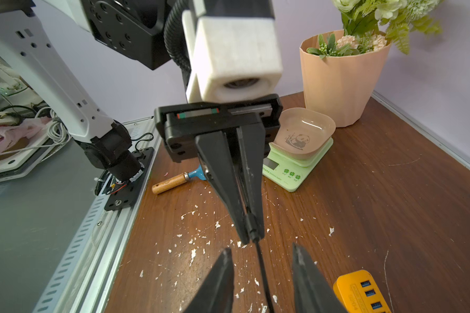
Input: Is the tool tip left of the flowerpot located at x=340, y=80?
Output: Yes.
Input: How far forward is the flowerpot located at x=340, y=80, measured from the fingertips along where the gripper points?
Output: 35.5 cm.
